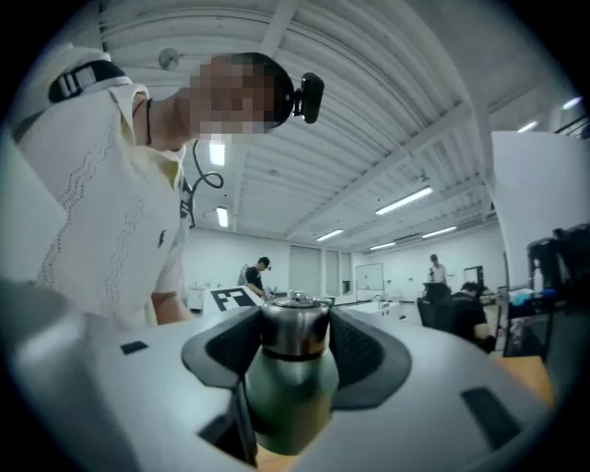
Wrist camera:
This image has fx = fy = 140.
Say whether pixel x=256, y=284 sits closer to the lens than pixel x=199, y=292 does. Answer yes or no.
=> yes
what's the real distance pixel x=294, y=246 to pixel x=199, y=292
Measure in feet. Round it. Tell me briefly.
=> The real-world distance between pixel x=294, y=246 and pixel x=199, y=292 is approximately 11 ft.
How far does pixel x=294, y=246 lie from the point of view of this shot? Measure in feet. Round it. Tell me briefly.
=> Relative to the camera, pixel x=294, y=246 sits at a depth of 16 ft.
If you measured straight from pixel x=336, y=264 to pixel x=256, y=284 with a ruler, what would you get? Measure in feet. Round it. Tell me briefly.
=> The 3D distance between pixel x=336, y=264 and pixel x=256, y=284 comes to 12 ft.
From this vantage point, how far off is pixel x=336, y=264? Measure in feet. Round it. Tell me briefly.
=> Measured from the camera, pixel x=336, y=264 is 17 ft away.
